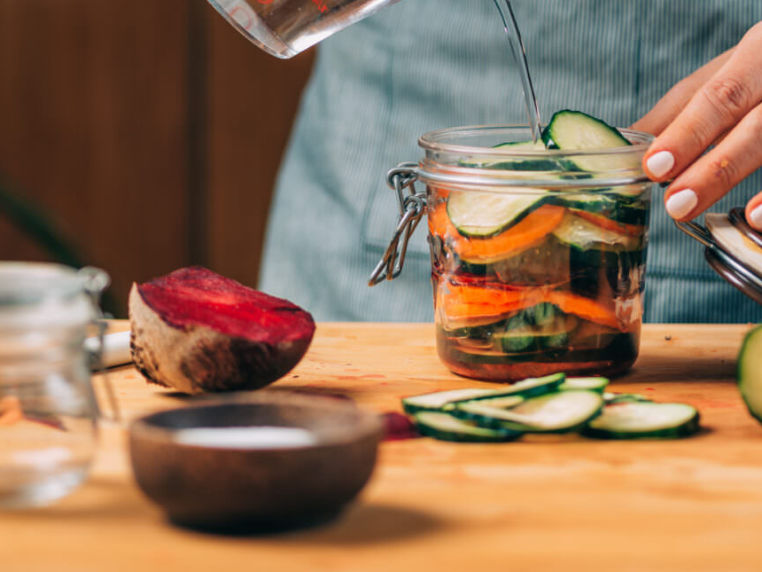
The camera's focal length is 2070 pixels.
**Question:** Measure longest side of the wooden bowl. (Unit: millimeters) Roughly is fine.
**Answer:** 83

**Question:** Jaw opening for the glass jar at pixel (532, 252)? (Unit: millimeters) Roughly is fine.
**Answer:** 105

**Question:** distance from the glass jar at pixel (532, 252) to the wooden bowl at pixel (253, 459)? (Unit: millimeters) Roughly is fine.
**Answer:** 190

